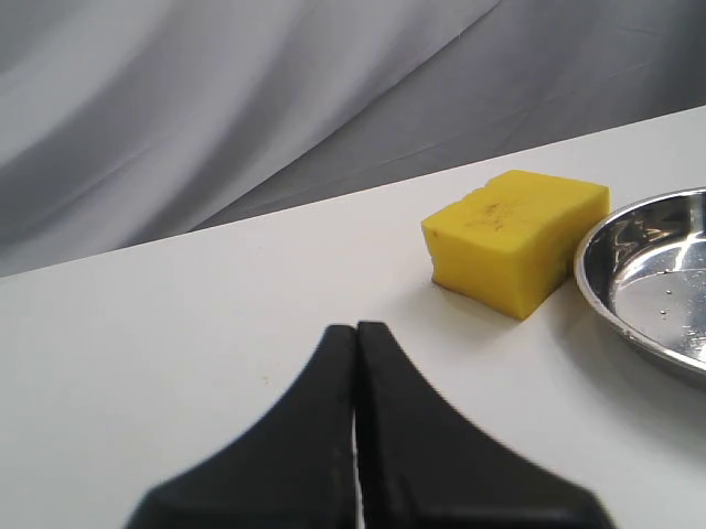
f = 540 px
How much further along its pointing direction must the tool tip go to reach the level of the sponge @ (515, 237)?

26.9 cm

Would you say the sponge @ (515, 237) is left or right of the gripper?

right

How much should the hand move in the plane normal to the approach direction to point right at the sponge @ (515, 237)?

11.7 cm right, then 6.5 cm down

